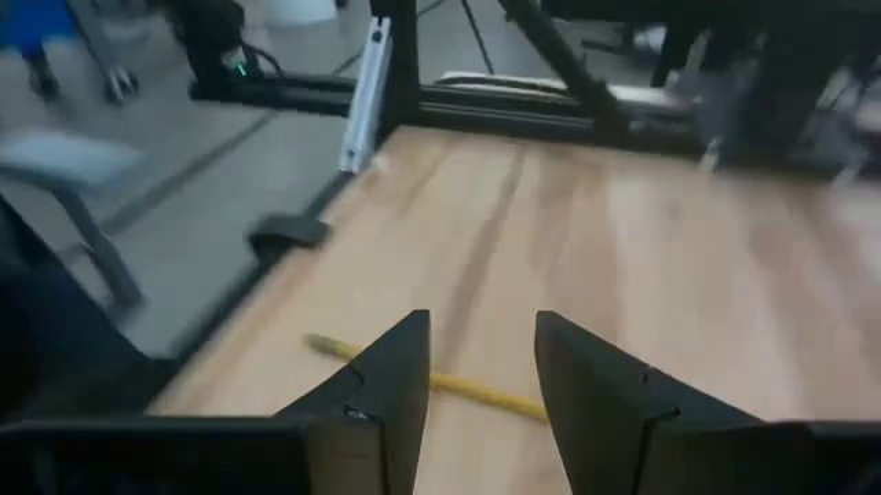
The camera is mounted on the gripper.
what's the in-plane offset to the pencil near (461, 389) from the tool tip's line
0.0 cm left, 9.6 cm down

The pencil near (461, 389) — how far ahead of the fingertips along the approach axis?
9.9 cm

